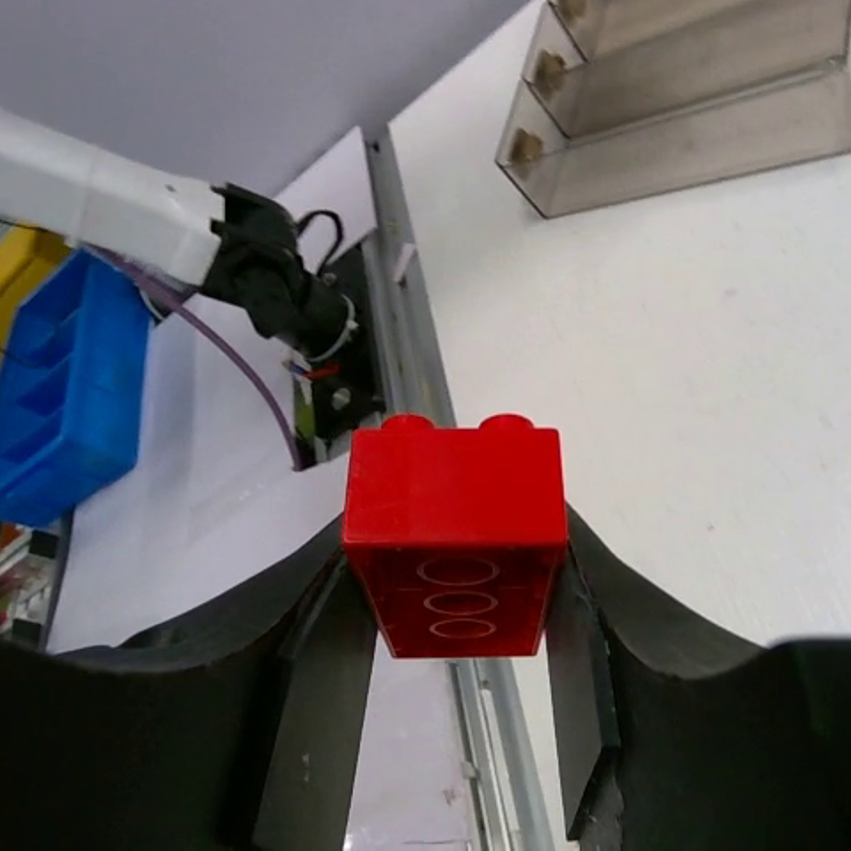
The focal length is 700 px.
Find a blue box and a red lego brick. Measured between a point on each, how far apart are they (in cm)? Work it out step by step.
Blue box: at (59, 438), depth: about 71.2 cm
Red lego brick: at (452, 536), depth: about 9.6 cm
Offset across the image: about 44.5 cm
Depth offset = 71.2 - 9.6 = 61.6 cm
Total distance = sqrt(offset across the image^2 + depth offset^2) = sqrt(44.5^2 + 61.6^2) = 76.0 cm
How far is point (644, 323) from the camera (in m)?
0.441
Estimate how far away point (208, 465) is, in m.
0.680
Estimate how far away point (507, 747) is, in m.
0.379
